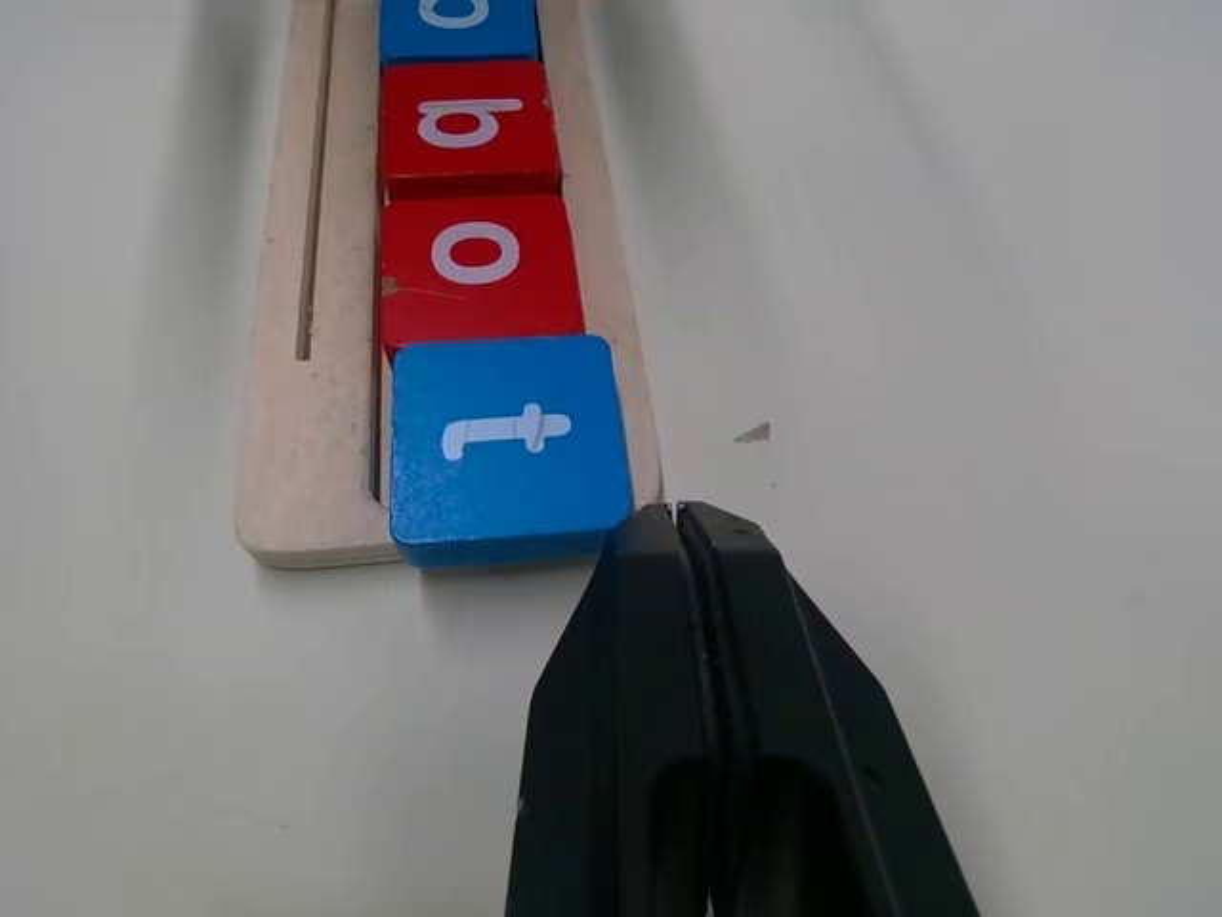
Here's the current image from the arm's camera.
<question>Would someone who claims the long light-wood tray at (312, 488) lies right of the image centre be mistaken?</question>
<answer>Yes.</answer>
<question>If this photo were rotated 90 degrees counterclockwise, would the long light-wood tray at (312, 488) end up nearer the top or bottom?</question>
<answer>Bottom.</answer>
